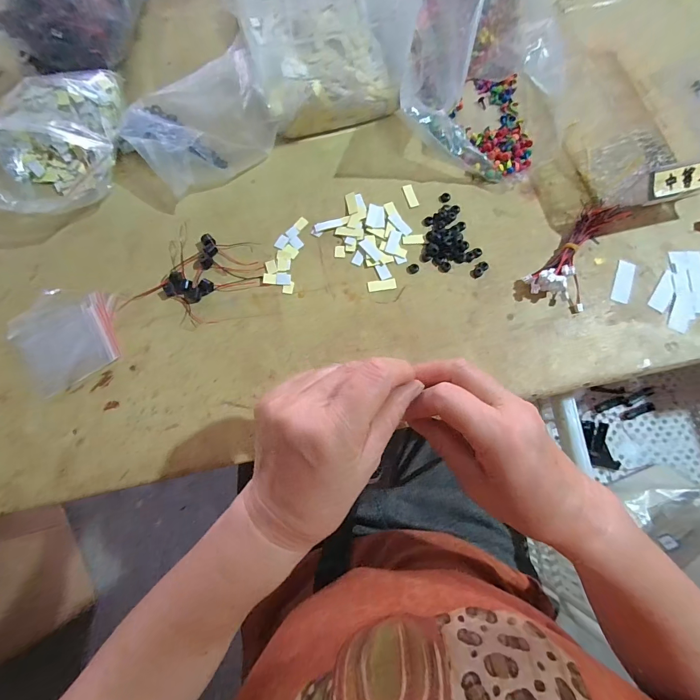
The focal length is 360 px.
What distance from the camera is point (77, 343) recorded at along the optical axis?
344 mm

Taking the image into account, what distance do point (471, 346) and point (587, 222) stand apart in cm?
17.9

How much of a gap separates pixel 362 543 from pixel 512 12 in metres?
0.655

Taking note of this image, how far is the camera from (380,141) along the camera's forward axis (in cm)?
40.5

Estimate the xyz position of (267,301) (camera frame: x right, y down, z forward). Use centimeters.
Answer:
(-8.1, -4.8, 35.4)

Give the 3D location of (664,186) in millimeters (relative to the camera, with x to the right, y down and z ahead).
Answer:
(284, -148, 324)

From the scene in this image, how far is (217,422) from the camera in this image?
0.323m

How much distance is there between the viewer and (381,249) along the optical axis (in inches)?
14.45

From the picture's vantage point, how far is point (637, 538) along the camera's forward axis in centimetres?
22.9

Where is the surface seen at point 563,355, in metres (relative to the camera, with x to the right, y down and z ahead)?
(0.203, 0.005, 0.341)

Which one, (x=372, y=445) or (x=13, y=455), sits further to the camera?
(x=13, y=455)

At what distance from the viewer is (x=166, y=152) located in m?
0.361

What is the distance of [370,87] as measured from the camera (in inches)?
15.61

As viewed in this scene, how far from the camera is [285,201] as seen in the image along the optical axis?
0.386m

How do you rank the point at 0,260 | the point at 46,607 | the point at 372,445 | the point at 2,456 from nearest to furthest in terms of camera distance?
the point at 372,445, the point at 2,456, the point at 0,260, the point at 46,607

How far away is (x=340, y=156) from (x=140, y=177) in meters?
0.221

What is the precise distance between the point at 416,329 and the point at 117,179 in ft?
1.184

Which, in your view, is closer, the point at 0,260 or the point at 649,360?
the point at 649,360

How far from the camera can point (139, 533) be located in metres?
0.988

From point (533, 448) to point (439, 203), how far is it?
0.279 metres

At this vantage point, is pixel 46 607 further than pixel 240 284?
Yes

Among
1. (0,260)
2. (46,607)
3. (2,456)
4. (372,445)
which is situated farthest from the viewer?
(46,607)

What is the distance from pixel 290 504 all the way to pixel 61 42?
1.742 feet
